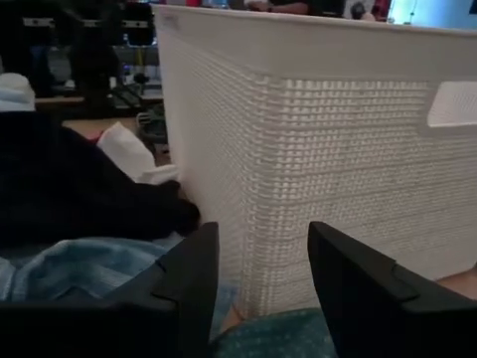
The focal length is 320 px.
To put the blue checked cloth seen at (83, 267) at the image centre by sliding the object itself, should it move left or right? right
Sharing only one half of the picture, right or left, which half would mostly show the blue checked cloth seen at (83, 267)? left
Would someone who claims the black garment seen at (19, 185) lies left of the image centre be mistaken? no
